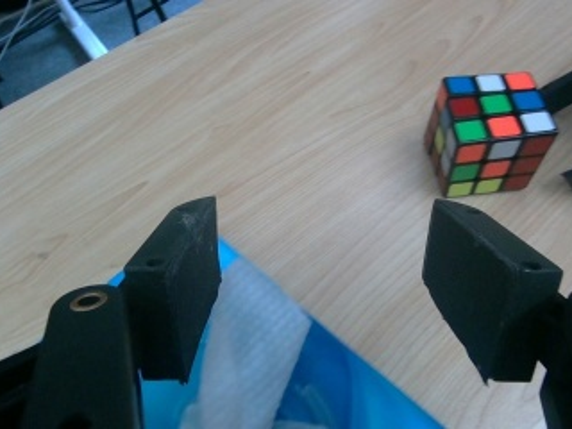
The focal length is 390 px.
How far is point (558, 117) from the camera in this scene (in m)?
0.293

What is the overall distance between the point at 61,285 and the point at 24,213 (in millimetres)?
85

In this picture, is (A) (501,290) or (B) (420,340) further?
(B) (420,340)

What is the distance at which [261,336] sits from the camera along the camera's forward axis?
0.435ft

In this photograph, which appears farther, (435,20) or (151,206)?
(435,20)

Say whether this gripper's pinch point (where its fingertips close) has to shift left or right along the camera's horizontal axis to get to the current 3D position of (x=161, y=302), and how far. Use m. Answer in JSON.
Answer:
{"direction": "left", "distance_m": 0.033}

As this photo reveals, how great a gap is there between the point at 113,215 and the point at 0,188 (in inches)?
4.71

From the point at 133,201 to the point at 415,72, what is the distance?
26.3cm

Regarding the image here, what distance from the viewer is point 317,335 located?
0.565 ft

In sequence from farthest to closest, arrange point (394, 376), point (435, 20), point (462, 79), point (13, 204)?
point (435, 20) → point (13, 204) → point (462, 79) → point (394, 376)

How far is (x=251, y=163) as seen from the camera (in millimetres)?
310

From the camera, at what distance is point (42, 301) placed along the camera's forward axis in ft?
0.886

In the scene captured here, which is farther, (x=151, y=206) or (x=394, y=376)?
(x=151, y=206)

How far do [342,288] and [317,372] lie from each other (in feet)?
0.304

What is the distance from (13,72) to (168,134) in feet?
5.246

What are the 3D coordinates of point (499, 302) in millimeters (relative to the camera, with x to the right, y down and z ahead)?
(41, 17, 73)

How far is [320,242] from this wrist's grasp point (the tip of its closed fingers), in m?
0.152

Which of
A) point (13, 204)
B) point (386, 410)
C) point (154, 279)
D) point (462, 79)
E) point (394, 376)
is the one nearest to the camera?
point (154, 279)

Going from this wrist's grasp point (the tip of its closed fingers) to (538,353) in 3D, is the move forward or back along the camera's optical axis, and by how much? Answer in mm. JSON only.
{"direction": "back", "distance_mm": 41}

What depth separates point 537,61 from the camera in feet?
1.074

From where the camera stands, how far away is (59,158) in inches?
13.56

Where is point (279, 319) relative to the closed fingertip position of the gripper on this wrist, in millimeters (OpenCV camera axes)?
(-12, 31, 28)

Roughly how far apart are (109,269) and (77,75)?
0.804 ft

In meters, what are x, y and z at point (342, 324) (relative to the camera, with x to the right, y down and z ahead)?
(0.034, 0.066, 0.233)

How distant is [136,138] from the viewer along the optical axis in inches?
13.53

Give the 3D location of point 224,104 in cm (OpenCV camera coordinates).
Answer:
(-5.6, -9.9, 35.1)

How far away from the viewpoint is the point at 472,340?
3.24 inches
